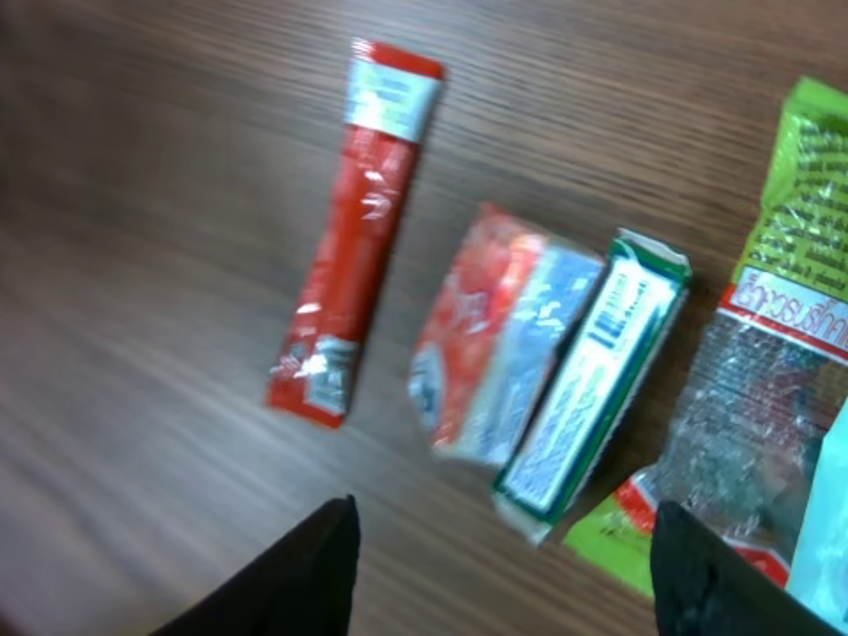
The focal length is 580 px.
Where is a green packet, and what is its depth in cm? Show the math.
Position in the image: (624, 327)
Opposite edges: (520, 529), (661, 244)
Span in pixels = √((661 − 520)² + (529 − 244)²) = 318 px
True span ≈ 10.2 cm
Distance from the camera = focal length × true span ÷ span in pixels = 580 × 10.2 ÷ 318 = 18.6 cm
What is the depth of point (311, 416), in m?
0.245
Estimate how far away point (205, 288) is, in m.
0.266
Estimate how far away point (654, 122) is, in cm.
19.8
